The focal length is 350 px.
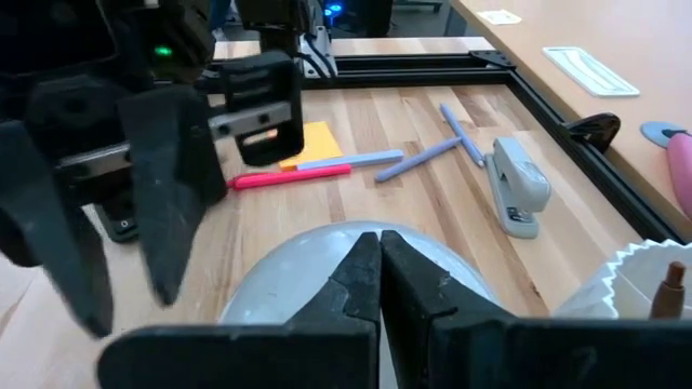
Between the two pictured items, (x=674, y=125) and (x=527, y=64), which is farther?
(x=527, y=64)

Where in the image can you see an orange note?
(308,143)

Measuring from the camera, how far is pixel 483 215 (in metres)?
0.312

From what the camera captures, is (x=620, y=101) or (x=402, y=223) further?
(x=620, y=101)

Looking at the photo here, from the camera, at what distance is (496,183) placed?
32.8cm

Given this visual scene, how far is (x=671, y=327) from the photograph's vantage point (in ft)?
0.113

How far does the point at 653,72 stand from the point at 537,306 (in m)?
0.437

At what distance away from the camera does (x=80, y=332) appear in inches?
9.26

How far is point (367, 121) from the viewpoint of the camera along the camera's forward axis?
0.387 metres

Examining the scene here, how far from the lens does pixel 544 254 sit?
28.8 cm

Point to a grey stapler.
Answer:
[520,186]

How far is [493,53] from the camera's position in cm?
49.0

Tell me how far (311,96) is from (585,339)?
0.404 meters

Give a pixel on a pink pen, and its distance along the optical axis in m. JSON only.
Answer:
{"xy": [289, 176], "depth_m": 0.325}

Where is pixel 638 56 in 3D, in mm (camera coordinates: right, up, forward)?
(426, 198, 508)

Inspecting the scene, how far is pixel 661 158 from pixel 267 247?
0.408 meters

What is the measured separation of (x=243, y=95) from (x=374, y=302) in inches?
5.12

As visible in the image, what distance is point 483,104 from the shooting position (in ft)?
1.371

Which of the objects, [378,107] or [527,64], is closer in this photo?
[378,107]

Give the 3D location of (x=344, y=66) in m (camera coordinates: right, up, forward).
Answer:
(-0.002, 0.162, 0.451)
